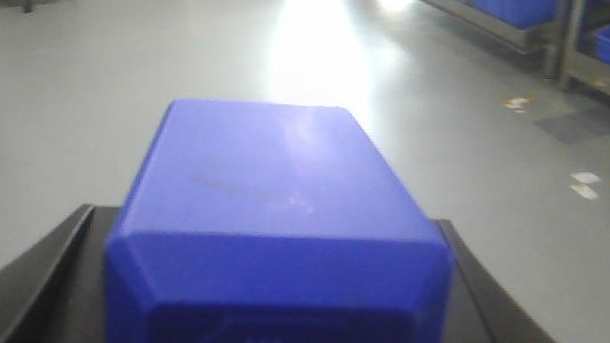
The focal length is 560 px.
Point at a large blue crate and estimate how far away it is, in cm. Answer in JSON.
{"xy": [276, 264], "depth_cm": 7.3}
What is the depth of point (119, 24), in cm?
347.1
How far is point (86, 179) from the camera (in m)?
1.986
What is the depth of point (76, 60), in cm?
299.7
